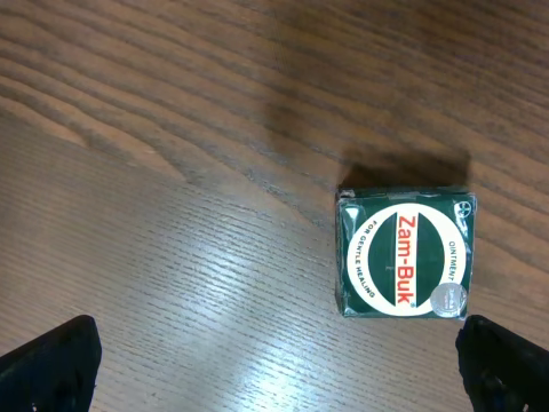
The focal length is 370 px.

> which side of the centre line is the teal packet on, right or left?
right
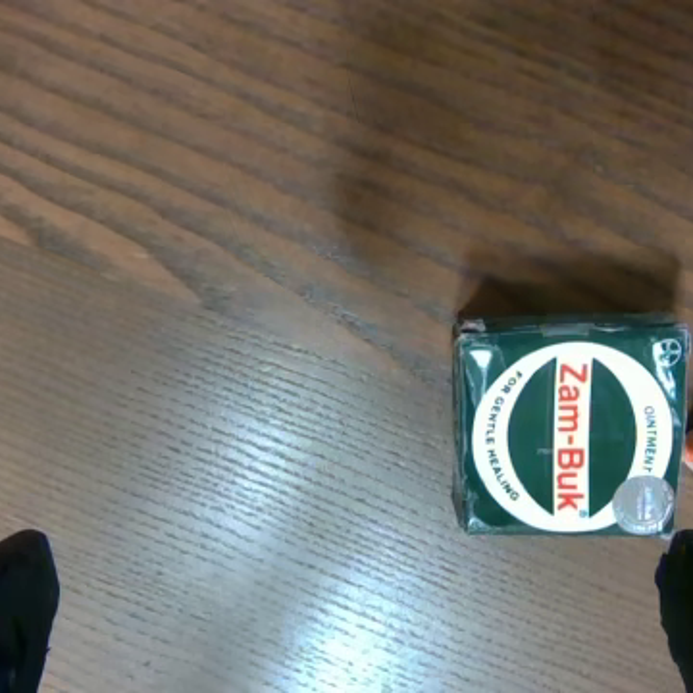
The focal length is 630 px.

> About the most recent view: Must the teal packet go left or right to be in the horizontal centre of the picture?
left
